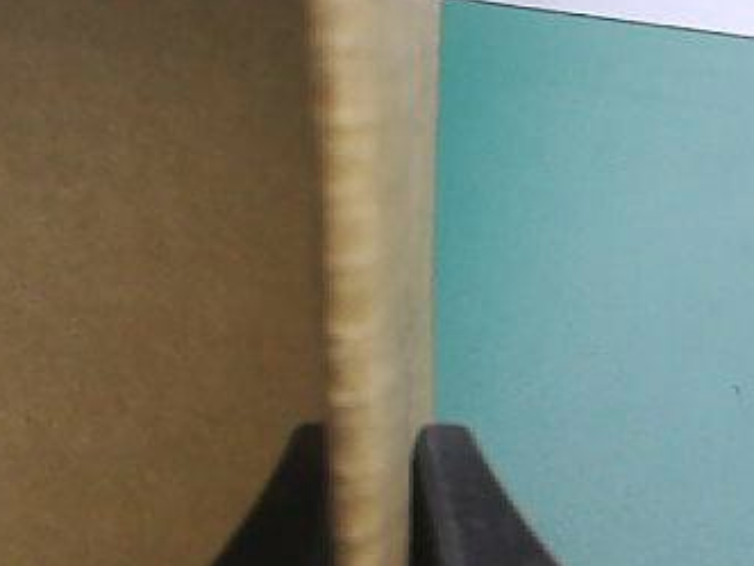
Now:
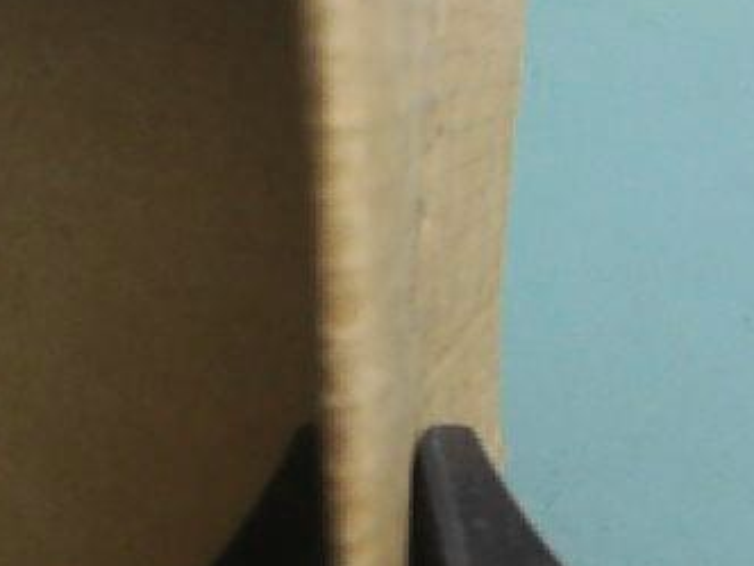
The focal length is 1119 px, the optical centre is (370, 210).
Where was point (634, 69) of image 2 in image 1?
[632, 148]
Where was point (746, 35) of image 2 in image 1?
[749, 102]
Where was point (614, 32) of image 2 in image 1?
[614, 114]
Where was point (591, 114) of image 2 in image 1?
[587, 196]
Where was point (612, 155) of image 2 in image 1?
[606, 234]
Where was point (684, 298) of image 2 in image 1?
[673, 370]
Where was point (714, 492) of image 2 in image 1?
[693, 562]
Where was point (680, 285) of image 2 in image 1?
[669, 357]
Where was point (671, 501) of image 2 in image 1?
out of view
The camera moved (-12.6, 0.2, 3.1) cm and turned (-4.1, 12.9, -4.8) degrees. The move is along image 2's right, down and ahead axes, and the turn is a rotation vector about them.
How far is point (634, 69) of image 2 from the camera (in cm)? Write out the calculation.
Match in image 1: (632, 148)
Lens distortion: small
Corrected for the turn = (632, 148) rotated by (4.1, -12.9, 4.8) degrees = (384, 81)
Shift in x = 384 − 634 = -250 px
Pixels from centre = 384 − 370 = 14 px
Depth = (focal length × move right − pixels from centre × move ahead) ÷ shift = (1119 × (-12.6) − 14 × 3.1) ÷ (-250) = (-14099.4 − 43.4) ÷ (-250) = -14142.8 ÷ (-250) = 56.6 cm
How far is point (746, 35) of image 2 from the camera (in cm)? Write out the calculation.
Match in image 1: (749, 102)
Lens distortion: small
Corrected for the turn = (749, 102) rotated by (4.1, -12.9, 4.8) degrees = (497, 48)
Shift in x = 497 − 746 = -249 px
Pixels from centre = 497 − 370 = 127 px
Depth = (focal length × move right − pixels from centre × move ahead) ÷ shift = (1119 × (-12.6) − 127 × 3.1) ÷ (-249) = (-14099.4 − 393.7) ÷ (-249) = -14493.1 ÷ (-249) = 58.2 cm
